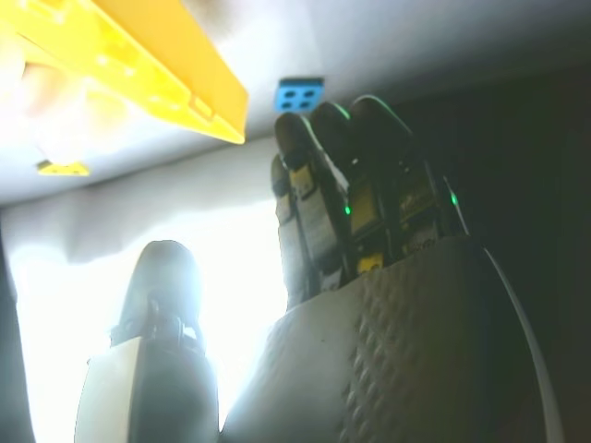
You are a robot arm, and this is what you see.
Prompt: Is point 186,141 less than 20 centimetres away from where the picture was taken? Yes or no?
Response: no

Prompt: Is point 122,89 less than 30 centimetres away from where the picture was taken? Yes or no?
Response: yes

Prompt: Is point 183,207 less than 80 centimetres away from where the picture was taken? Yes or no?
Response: yes

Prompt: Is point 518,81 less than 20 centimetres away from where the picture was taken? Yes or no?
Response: no

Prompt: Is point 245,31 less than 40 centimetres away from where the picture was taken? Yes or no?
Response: yes

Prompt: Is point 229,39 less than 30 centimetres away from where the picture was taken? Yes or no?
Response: yes

